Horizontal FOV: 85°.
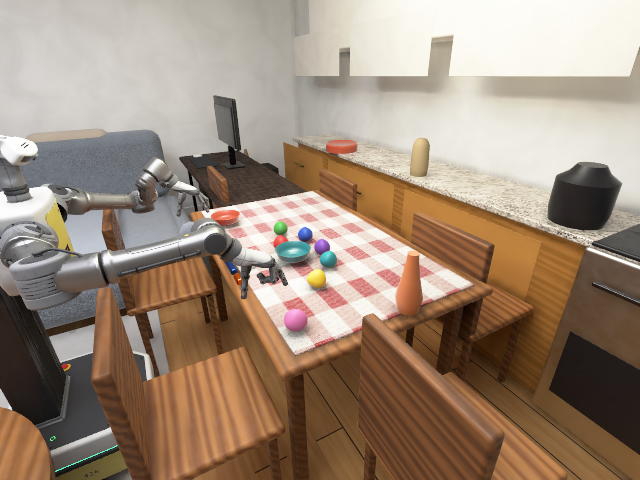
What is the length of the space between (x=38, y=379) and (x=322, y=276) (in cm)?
108.3

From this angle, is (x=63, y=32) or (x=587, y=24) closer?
(x=587, y=24)

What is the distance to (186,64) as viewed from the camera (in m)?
3.53

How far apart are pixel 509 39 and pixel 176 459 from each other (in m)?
2.07

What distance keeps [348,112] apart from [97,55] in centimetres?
233.5

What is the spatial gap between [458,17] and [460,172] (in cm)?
84.8

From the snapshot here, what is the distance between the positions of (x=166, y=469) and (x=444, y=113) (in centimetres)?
237.4

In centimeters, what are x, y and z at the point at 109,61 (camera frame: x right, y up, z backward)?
(-193.9, 164.5, -323.0)

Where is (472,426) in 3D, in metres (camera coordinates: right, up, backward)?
(0.277, -0.339, -0.637)

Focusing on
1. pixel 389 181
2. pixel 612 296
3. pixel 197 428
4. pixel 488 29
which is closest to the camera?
pixel 197 428

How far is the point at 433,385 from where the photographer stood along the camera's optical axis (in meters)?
0.71

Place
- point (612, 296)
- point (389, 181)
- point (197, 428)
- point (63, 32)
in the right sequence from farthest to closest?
1. point (63, 32)
2. point (389, 181)
3. point (612, 296)
4. point (197, 428)

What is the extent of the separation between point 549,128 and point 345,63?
1.99 meters

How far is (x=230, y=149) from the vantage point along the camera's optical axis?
2974mm

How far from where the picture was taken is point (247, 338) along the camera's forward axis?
2.15m

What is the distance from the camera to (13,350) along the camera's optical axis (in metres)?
1.18

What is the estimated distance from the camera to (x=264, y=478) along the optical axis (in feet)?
4.62

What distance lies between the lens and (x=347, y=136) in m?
3.43

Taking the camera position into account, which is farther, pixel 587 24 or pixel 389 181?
pixel 389 181

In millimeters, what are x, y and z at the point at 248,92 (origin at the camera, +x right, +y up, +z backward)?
(-797, 1644, -3907)

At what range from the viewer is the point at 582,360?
143.4 cm

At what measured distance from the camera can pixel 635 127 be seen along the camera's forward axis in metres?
1.48

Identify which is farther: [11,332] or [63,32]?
[63,32]
